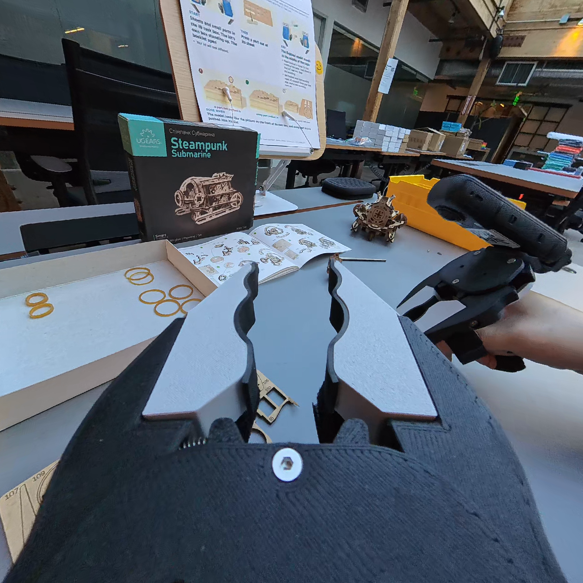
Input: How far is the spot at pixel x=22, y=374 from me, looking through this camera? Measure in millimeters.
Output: 210 millimeters or so.
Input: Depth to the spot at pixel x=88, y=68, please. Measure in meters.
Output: That's 0.813 meters.
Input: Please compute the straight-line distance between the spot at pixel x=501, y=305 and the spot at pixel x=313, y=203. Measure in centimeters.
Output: roughly 59.4 centimeters
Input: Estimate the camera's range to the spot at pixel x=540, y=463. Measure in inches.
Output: Roughly 8.3 inches.
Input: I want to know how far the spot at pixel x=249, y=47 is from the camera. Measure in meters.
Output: The depth is 0.441 meters.
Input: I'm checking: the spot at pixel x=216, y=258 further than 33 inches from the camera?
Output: no
